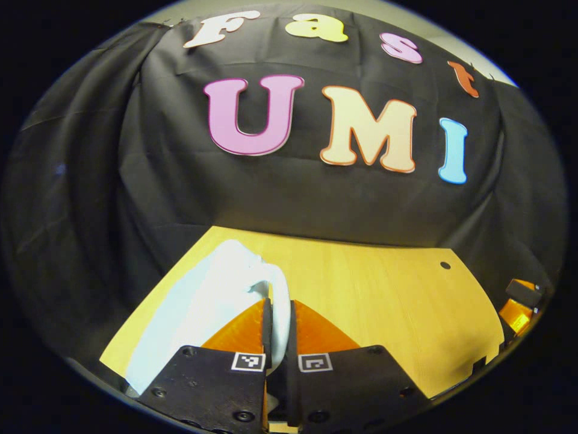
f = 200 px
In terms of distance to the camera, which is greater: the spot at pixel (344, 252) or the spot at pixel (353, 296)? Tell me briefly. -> The spot at pixel (344, 252), by depth.
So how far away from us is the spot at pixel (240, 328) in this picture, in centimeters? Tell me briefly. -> The spot at pixel (240, 328) sits about 8.9 centimeters away.
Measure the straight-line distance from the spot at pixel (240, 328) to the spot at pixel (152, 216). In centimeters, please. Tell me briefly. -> roughly 84.5 centimeters
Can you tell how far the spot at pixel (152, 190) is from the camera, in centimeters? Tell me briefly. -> 64.5 centimeters or so.
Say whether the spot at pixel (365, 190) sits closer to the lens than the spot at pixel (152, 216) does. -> Yes.
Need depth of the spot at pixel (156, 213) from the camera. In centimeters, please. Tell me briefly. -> Its depth is about 69.6 centimeters.
